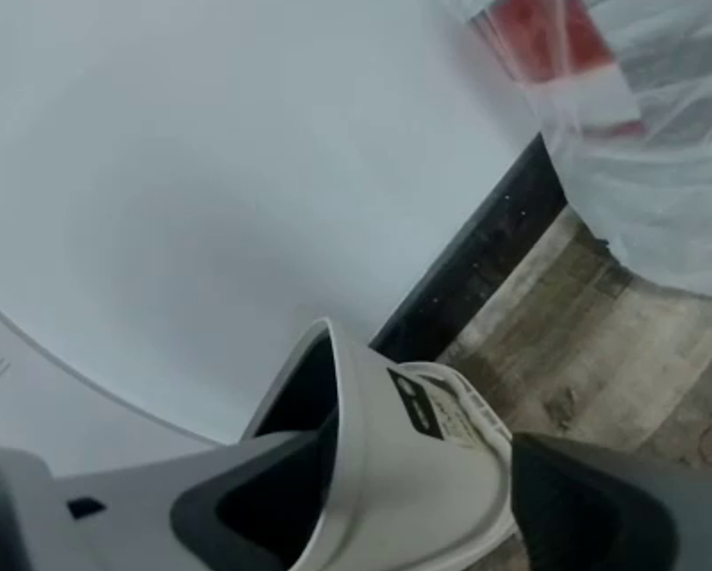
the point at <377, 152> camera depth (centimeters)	27.2
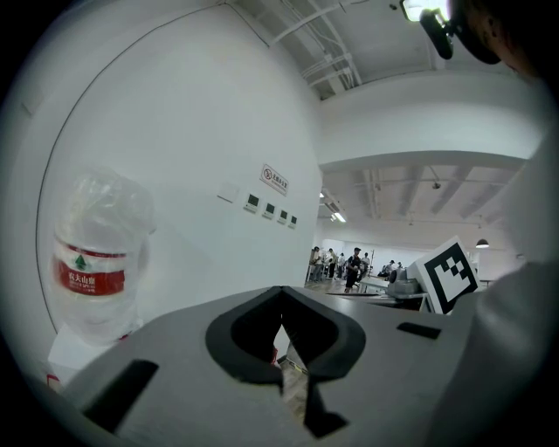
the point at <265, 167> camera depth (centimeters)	76.7
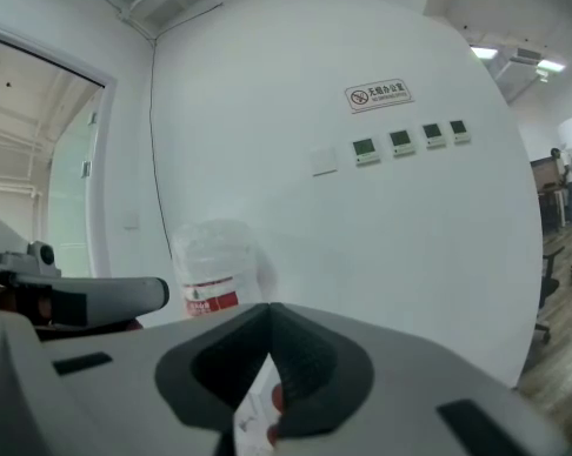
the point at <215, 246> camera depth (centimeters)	43.6
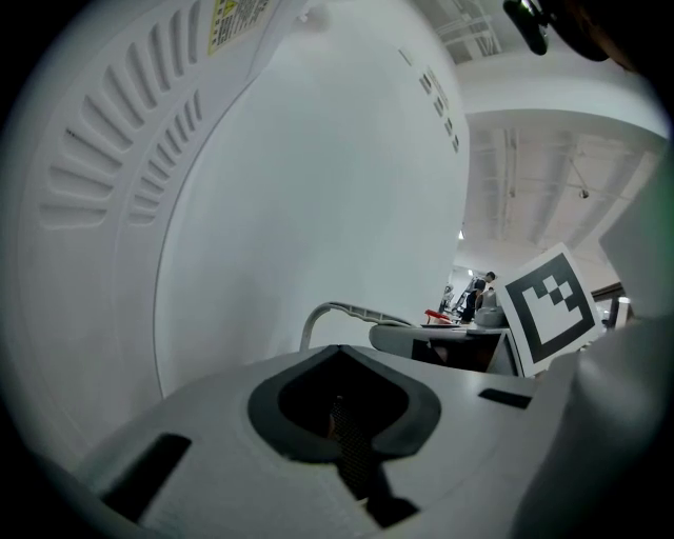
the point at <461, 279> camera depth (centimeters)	517.6
